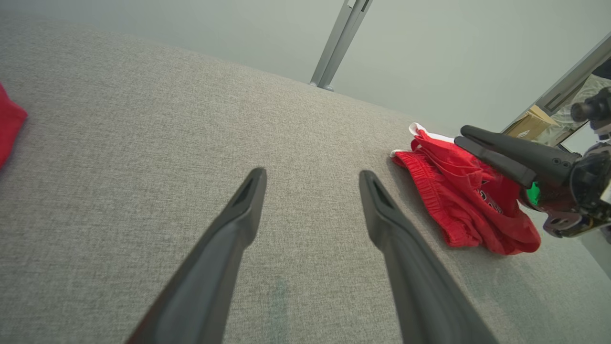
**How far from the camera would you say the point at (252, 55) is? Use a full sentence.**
The distance from the camera to the point at (252, 55) is 59.6 cm.

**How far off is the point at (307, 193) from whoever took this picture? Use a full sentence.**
The distance between the lens and the point at (307, 193) is 20.1 cm.

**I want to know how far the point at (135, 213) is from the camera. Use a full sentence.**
The estimated depth of the point at (135, 213) from the camera is 13.7 cm.

